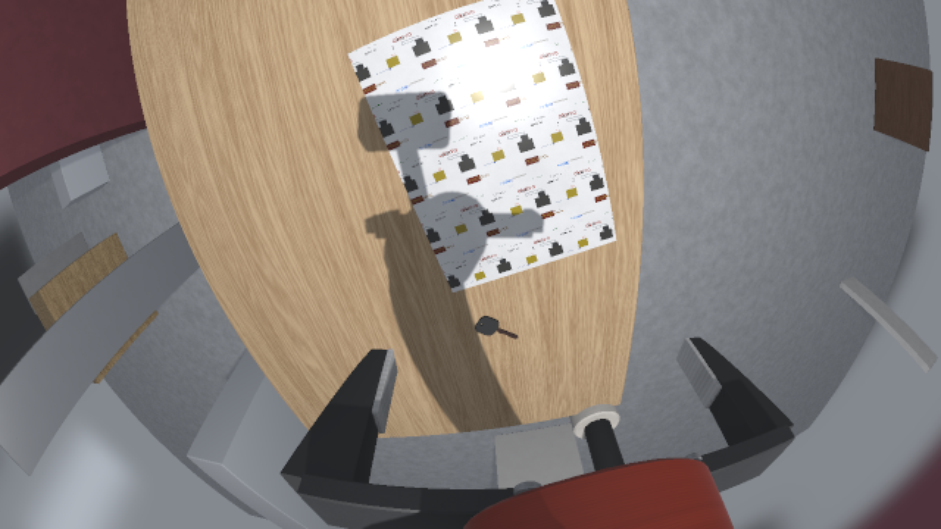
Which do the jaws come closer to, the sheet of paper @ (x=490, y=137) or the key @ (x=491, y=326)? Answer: the sheet of paper
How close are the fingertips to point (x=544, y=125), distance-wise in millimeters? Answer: about 277 millimetres
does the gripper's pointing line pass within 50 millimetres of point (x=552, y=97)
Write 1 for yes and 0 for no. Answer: 0
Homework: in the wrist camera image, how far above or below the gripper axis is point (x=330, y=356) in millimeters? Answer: down 265 millimetres
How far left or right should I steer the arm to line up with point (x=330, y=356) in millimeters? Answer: left 237 millimetres
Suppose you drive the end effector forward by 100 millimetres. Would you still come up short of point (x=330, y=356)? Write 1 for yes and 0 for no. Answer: 1
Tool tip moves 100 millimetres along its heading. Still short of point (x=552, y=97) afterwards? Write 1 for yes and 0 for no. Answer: 1
